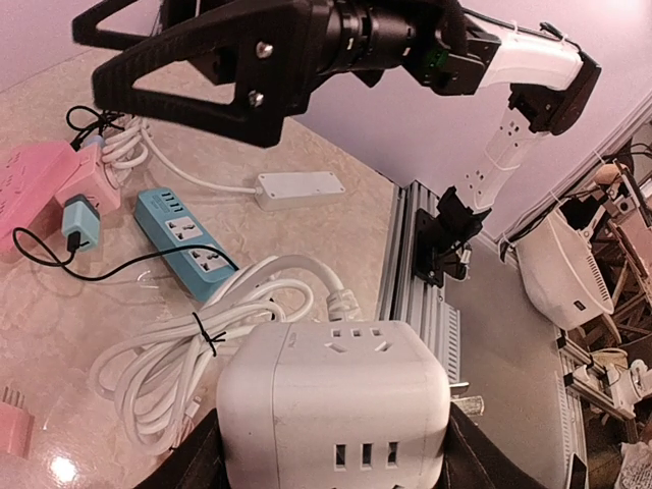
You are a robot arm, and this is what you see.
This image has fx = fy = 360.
Looking through the camera, the surface at (522, 391) is about 58.0cm away.
The surface at (48, 240) sits 31.9cm from the camera.
Of the two, the surface at (21, 130) and the surface at (617, 361), the farther is the surface at (617, 361).
From the lens, the surface at (393, 276) is about 58.9cm away.
The surface at (334, 247) lies at roughly 55.7cm from the camera.
Relative to the camera, the surface at (581, 419) sits at a depth of 63.8cm.
